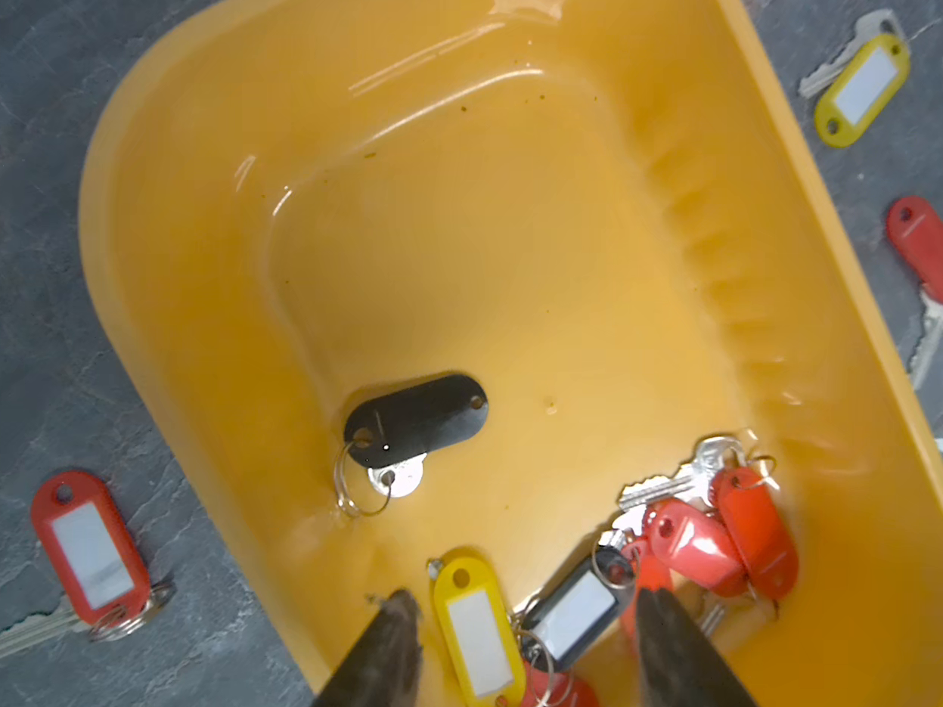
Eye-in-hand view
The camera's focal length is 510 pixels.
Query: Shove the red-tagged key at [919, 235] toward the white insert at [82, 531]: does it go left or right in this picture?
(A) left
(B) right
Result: (A) left
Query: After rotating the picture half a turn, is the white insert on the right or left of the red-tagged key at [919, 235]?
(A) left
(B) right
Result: (B) right
